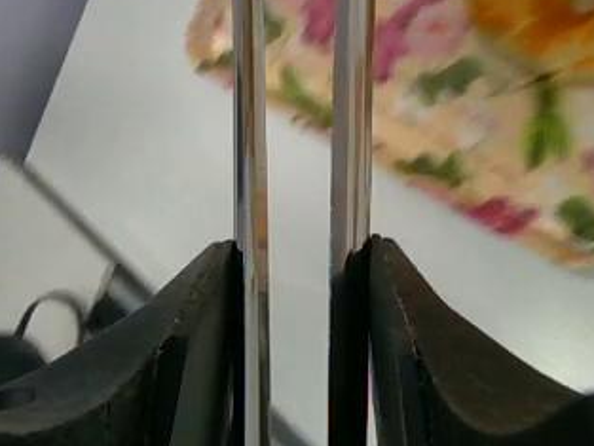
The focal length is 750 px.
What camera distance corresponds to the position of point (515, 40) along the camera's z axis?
30.2 cm

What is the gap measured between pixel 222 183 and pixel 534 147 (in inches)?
7.64

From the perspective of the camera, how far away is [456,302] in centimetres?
34.1

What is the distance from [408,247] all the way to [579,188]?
0.286 ft

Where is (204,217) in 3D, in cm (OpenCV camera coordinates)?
(-5.5, -0.4, 45.5)

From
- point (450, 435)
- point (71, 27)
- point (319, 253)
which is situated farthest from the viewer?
point (71, 27)

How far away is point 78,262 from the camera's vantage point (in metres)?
0.526

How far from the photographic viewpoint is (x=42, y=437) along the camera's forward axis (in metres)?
0.041

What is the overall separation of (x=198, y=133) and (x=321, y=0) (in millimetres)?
116

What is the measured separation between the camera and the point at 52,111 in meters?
0.577

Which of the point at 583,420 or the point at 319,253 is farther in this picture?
the point at 319,253

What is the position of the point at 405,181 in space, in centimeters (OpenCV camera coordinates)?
(5.2, -2.0, 36.1)

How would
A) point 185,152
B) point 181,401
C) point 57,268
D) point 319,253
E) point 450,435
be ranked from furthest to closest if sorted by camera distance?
point 57,268, point 185,152, point 319,253, point 181,401, point 450,435

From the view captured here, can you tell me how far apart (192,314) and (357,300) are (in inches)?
0.99

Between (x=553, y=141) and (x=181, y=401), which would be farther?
(x=553, y=141)

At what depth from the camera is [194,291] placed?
0.369 ft

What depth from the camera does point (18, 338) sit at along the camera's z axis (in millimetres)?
377

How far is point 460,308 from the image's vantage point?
0.340 meters

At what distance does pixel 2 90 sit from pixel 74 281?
0.567 ft

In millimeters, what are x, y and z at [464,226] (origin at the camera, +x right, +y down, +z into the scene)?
(76, 1, 341)

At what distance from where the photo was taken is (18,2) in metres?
0.556

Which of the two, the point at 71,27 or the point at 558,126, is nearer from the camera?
the point at 558,126

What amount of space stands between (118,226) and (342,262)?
40.1 cm
